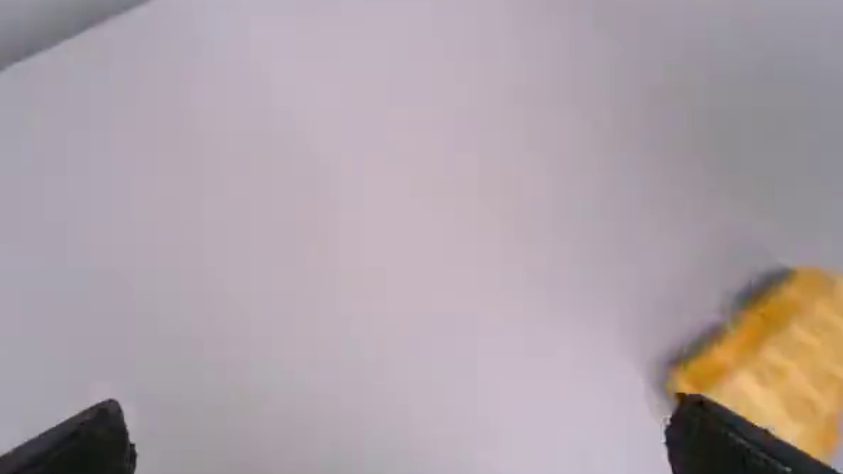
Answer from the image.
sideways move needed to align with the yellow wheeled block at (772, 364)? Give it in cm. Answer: Maybe 15.5 cm right.
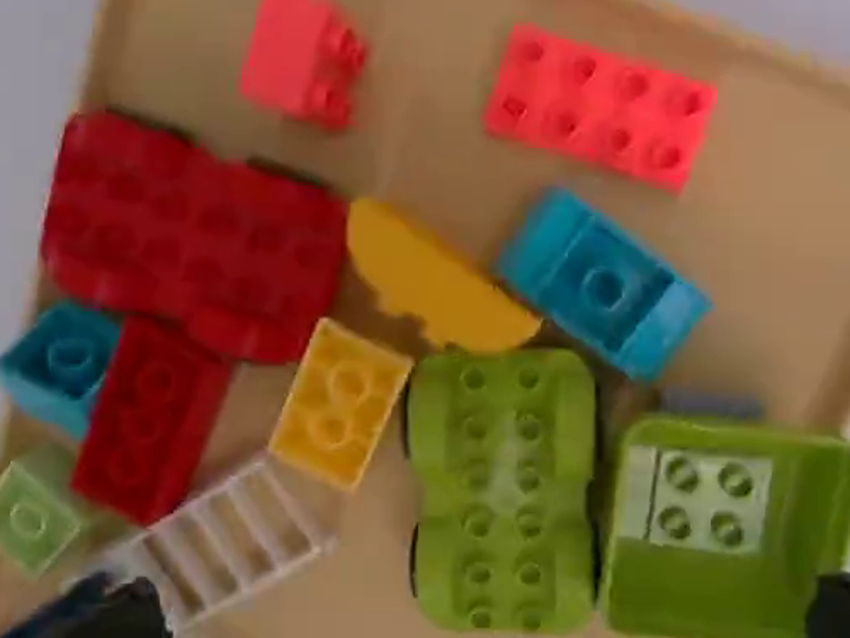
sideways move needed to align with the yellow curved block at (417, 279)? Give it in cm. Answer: Maybe 2.1 cm left.
